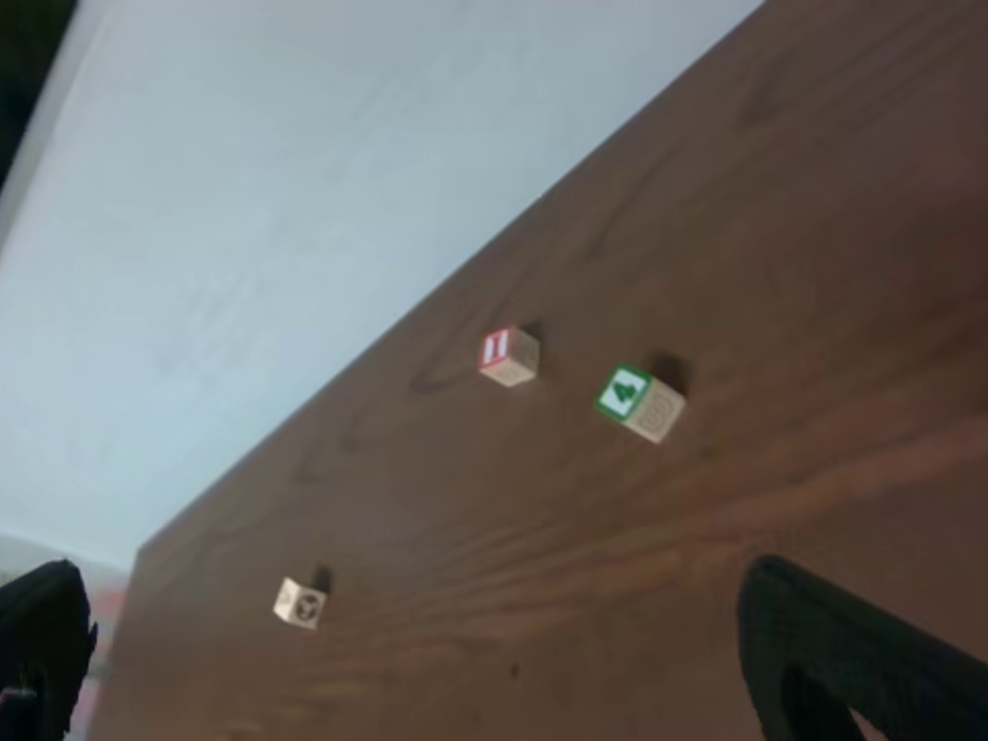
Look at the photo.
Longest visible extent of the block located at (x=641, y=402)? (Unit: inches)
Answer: 1.6 in
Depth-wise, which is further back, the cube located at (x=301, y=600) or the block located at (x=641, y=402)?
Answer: the cube
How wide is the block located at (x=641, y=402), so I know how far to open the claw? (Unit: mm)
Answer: 28 mm
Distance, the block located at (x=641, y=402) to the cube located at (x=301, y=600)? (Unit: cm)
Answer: 34.2 cm
